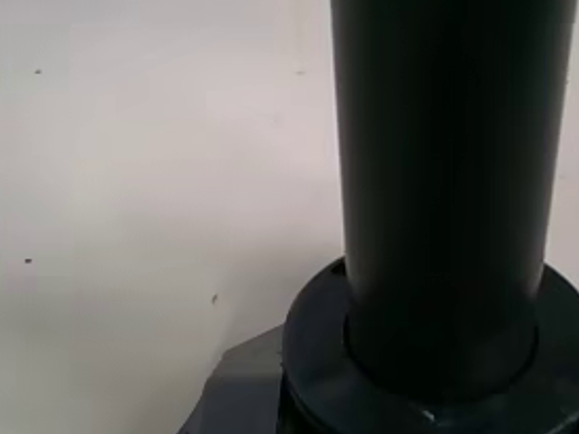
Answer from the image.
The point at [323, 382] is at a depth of 7.1 cm.
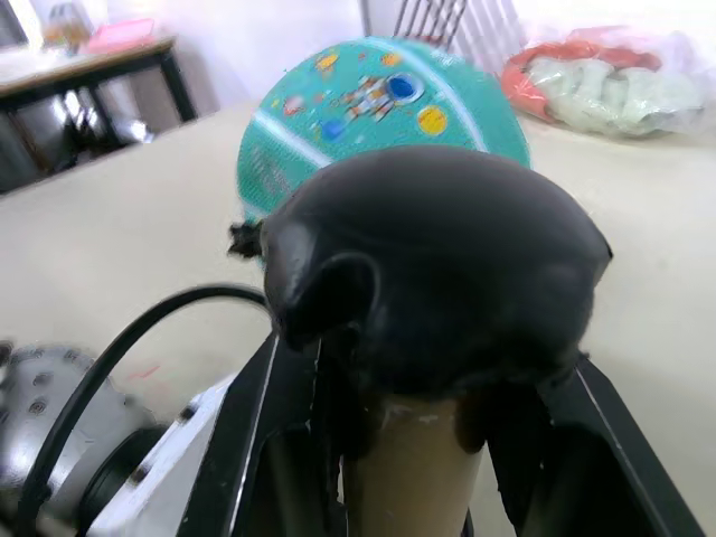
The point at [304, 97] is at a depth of 19.8 cm.
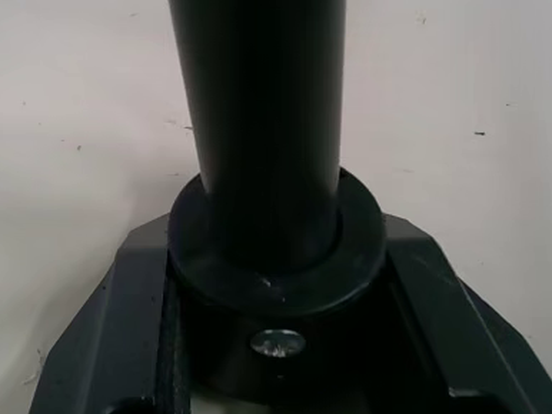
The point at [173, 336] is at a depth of 6.7 cm.
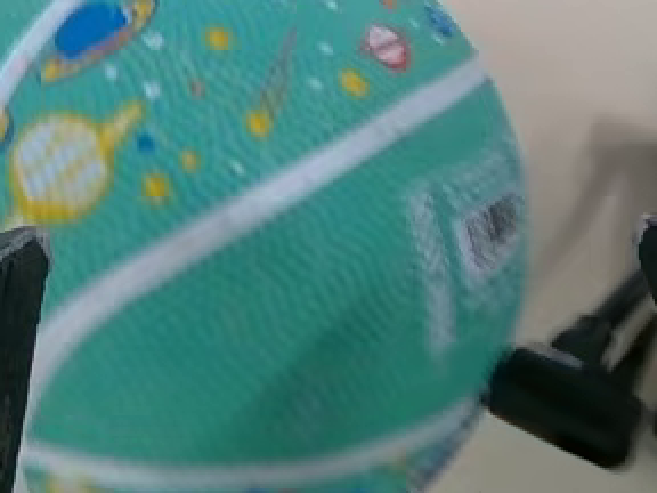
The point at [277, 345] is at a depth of 14.3 cm.
